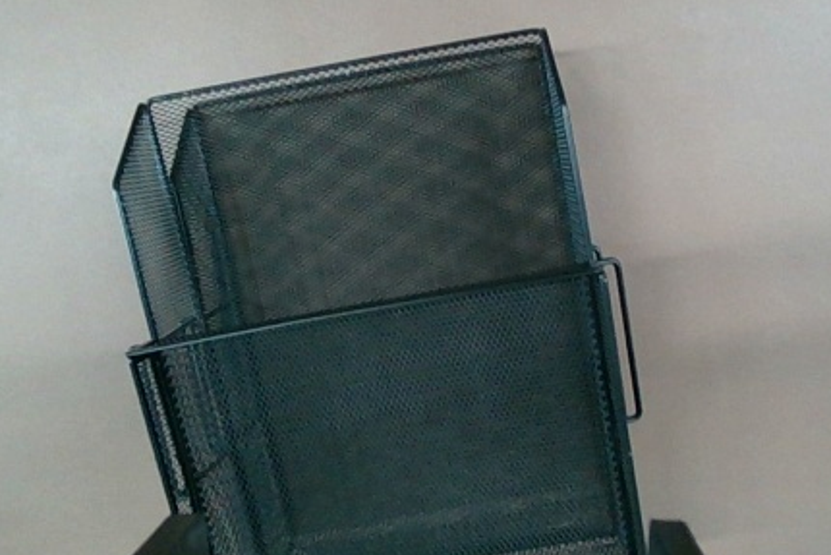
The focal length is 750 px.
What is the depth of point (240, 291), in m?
0.53
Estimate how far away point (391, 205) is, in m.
0.52
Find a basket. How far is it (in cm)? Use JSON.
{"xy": [377, 370], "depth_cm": 53.7}
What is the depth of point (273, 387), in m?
0.54
